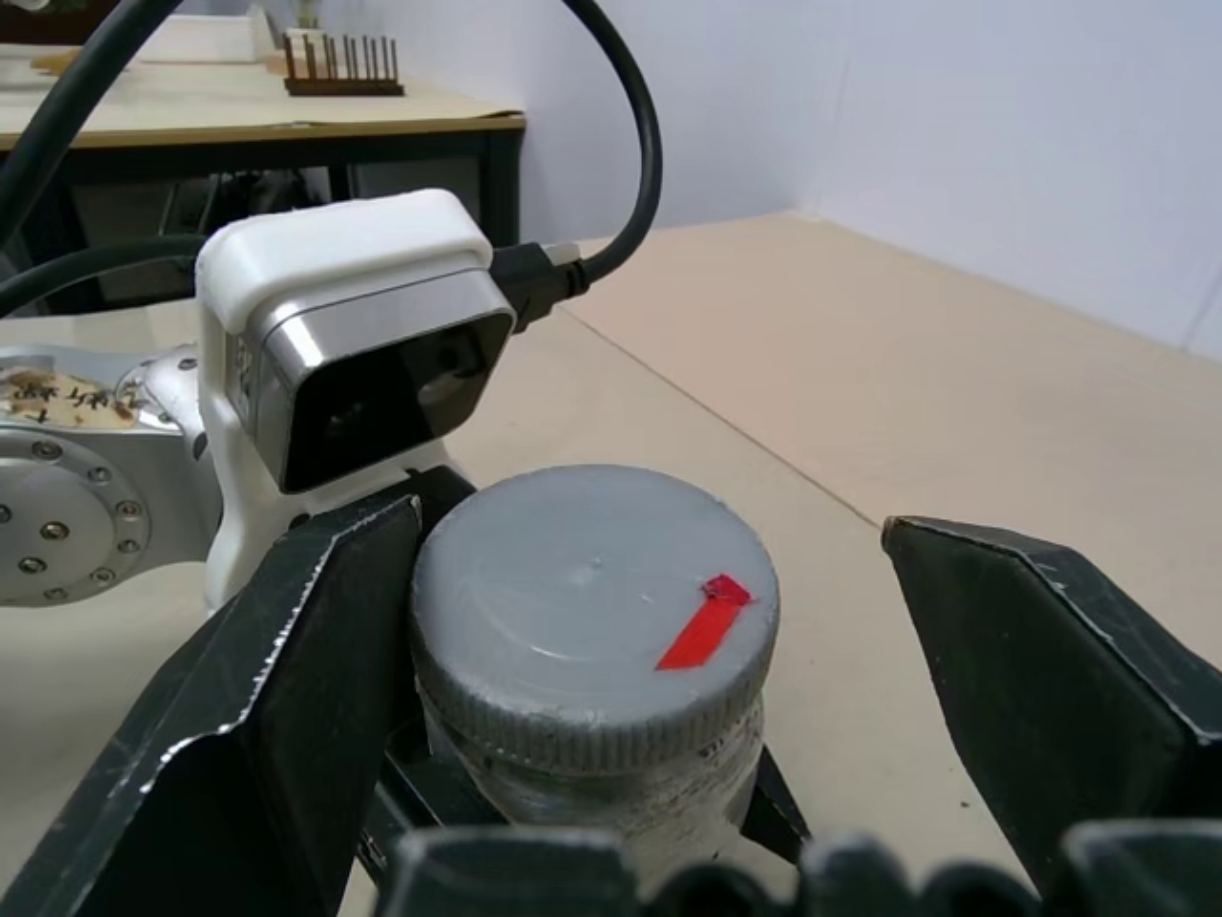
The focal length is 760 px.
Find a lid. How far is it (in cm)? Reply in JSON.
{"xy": [596, 602], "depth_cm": 9.6}
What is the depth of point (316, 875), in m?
0.064
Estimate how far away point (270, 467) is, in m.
0.137
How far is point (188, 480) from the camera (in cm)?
19.3
